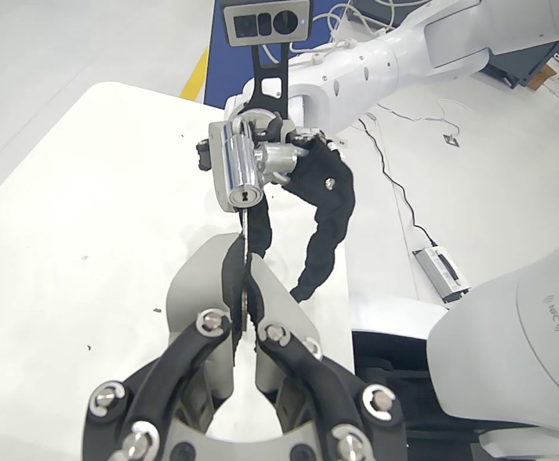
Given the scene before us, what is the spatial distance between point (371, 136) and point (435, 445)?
1929 mm

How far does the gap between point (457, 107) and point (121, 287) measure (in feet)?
11.38

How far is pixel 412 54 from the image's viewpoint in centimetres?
38.4

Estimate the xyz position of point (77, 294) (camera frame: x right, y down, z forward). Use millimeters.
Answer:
(-270, 83, 338)

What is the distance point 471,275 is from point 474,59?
1.51 metres

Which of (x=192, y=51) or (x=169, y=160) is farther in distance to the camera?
(x=192, y=51)

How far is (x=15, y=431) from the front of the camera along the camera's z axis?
0.23 meters

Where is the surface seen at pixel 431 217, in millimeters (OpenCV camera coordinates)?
(904, -74, 1792)

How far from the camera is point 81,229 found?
0.40m

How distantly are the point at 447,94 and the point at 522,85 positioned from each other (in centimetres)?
203.9

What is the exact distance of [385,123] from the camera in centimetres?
234.4

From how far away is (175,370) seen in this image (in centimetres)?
7.1

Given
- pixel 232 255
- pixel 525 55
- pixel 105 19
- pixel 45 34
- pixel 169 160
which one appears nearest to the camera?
pixel 232 255

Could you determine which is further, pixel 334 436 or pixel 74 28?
pixel 74 28

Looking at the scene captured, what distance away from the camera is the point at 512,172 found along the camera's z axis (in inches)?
97.81

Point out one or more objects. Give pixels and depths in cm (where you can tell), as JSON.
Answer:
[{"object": "lock", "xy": [235, 168], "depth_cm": 12.5}, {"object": "flat key", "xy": [245, 226]}]

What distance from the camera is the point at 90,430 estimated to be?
0.06 metres

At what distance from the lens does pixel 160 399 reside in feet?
0.21
